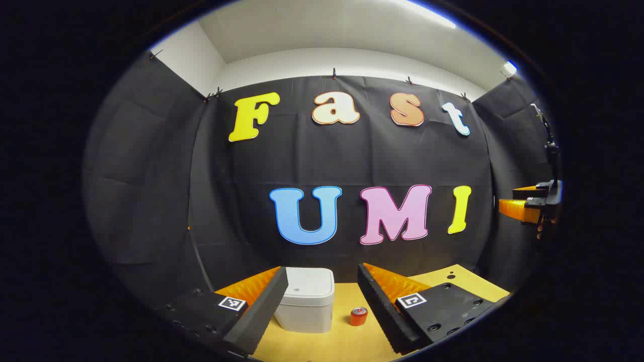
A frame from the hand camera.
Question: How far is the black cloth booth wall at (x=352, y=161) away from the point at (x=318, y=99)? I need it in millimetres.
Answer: Around 424 mm.

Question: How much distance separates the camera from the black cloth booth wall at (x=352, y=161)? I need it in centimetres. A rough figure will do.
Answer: It's about 73 cm away.

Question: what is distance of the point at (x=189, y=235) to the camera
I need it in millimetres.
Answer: 597 mm, roughly.

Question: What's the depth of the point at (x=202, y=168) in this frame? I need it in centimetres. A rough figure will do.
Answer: It's 70 cm away.

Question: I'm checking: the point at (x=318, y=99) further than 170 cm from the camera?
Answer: No

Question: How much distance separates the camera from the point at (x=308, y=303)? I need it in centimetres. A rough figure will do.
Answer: 33 cm.

